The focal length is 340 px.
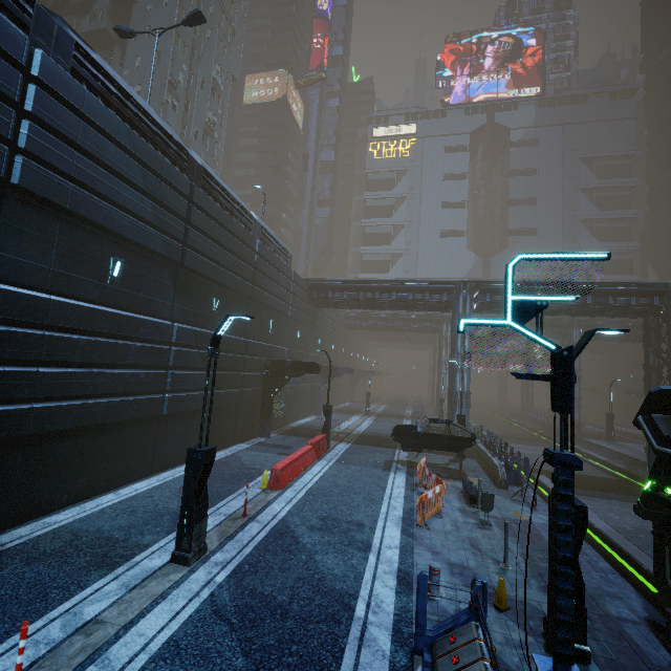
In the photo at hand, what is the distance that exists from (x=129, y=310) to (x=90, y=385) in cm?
292

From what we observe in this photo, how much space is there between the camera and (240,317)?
7953mm

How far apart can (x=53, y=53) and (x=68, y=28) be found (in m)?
1.44

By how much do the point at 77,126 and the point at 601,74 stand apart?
9464 centimetres

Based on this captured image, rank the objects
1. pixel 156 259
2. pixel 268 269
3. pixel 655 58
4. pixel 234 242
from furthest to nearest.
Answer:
pixel 655 58, pixel 268 269, pixel 234 242, pixel 156 259

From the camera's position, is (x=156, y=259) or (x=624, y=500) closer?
(x=156, y=259)

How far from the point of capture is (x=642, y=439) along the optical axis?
33.1m

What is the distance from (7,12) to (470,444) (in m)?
20.6

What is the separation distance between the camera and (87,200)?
966 cm

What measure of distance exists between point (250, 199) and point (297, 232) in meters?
10.9

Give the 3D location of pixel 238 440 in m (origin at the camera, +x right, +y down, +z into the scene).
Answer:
(-5.54, 6.02, 19.17)

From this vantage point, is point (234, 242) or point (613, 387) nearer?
point (234, 242)

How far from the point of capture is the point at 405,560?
27.2 ft

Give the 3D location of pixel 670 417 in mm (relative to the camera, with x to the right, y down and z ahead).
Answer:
(7867, 1933, 7879)

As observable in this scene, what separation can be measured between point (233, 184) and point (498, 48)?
61.2 m

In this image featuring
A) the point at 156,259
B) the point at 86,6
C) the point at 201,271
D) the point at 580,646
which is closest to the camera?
the point at 580,646

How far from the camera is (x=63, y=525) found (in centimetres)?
870

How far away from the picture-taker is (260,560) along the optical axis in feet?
25.7

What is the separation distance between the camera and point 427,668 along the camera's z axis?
506 cm

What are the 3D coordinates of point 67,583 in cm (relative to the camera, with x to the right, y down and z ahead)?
(-524, 485, 657)

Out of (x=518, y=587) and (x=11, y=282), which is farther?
(x=11, y=282)

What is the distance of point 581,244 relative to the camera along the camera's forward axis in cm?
6100

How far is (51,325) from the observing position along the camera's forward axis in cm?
891
